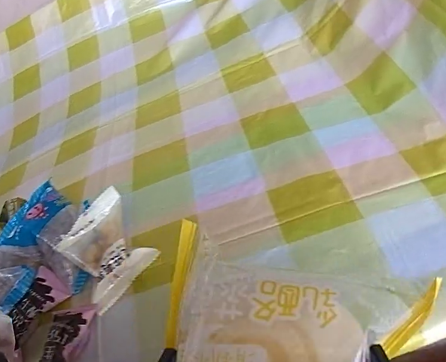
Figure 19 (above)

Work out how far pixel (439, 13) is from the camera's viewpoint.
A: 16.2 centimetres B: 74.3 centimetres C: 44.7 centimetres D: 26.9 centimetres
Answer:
D: 26.9 centimetres
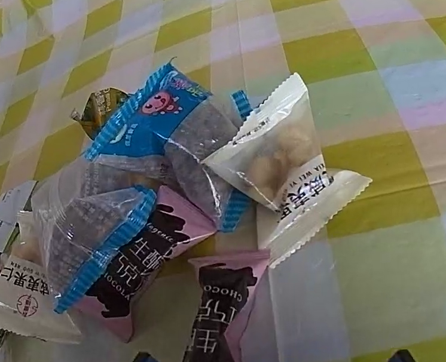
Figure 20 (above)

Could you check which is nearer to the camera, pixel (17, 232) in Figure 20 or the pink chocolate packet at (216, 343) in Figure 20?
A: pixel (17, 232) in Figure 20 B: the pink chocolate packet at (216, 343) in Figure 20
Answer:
B: the pink chocolate packet at (216, 343) in Figure 20
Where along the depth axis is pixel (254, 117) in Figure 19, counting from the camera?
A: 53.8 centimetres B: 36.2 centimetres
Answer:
B: 36.2 centimetres
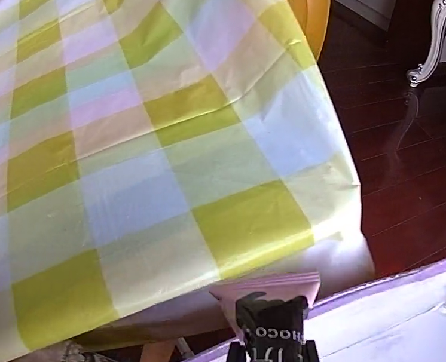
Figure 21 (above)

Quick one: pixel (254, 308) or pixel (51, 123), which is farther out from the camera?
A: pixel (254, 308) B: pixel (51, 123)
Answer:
B: pixel (51, 123)
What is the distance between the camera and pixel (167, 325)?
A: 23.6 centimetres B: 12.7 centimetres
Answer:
A: 23.6 centimetres
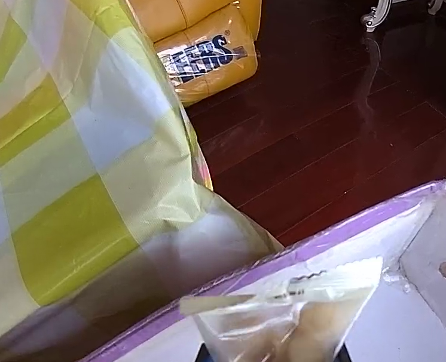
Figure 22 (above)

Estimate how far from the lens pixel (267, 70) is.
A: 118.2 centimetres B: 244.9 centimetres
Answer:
A: 118.2 centimetres
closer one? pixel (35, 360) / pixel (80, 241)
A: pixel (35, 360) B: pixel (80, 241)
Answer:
B: pixel (80, 241)
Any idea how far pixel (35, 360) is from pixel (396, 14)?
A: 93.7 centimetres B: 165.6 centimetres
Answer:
B: 165.6 centimetres
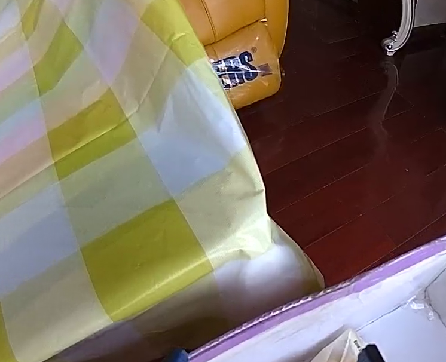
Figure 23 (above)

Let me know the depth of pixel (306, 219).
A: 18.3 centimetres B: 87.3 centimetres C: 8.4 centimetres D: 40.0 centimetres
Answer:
B: 87.3 centimetres
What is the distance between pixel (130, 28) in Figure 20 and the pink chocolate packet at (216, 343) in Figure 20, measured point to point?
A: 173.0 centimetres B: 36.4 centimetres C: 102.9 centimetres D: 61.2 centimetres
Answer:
B: 36.4 centimetres
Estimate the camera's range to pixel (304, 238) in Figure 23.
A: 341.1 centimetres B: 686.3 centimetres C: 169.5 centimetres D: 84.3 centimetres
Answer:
D: 84.3 centimetres
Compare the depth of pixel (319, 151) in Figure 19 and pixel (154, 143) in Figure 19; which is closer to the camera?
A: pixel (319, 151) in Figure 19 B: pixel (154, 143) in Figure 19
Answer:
A: pixel (319, 151) in Figure 19
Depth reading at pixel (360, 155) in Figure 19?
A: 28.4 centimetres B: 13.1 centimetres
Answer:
A: 28.4 centimetres
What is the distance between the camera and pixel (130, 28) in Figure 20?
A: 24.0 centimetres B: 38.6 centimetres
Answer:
B: 38.6 centimetres
